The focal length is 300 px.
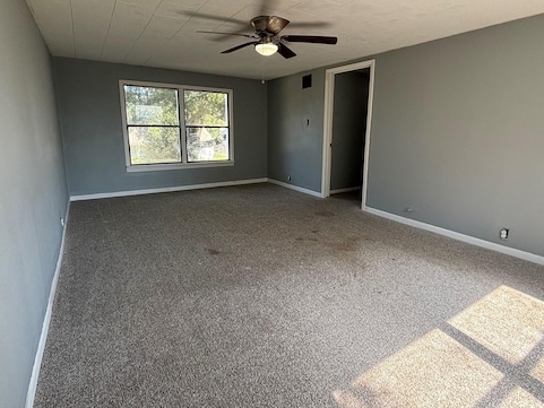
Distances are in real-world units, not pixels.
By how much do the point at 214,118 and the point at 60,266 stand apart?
421cm

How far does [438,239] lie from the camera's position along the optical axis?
3.69 m

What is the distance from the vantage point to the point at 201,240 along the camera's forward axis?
3.59 metres

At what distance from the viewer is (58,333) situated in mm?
2003

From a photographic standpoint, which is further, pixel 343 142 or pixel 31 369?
pixel 343 142

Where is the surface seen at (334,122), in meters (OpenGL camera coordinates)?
(1.15, 1.53, -5.54)

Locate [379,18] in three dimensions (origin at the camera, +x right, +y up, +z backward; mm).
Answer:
(1049, 1821, -2851)

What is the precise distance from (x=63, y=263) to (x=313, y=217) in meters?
3.07

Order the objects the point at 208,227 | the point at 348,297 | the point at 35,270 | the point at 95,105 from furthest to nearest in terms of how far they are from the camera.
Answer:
1. the point at 95,105
2. the point at 208,227
3. the point at 348,297
4. the point at 35,270

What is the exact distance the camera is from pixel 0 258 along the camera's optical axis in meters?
1.30

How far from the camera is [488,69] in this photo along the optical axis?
309 cm

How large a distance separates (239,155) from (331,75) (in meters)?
2.64

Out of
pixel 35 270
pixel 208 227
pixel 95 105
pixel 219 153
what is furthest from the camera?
pixel 219 153

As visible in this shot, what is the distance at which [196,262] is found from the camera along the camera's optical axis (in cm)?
301

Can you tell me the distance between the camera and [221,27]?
124 inches

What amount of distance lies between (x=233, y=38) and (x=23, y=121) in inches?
95.5

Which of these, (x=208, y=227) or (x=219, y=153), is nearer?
(x=208, y=227)

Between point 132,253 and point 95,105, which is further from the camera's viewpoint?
point 95,105

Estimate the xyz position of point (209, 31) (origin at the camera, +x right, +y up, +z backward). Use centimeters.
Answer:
(-70, 194, -327)

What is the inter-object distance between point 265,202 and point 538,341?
3.92 meters

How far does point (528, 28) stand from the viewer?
2.75 metres

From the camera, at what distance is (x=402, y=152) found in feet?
13.6

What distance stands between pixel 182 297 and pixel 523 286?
2826mm
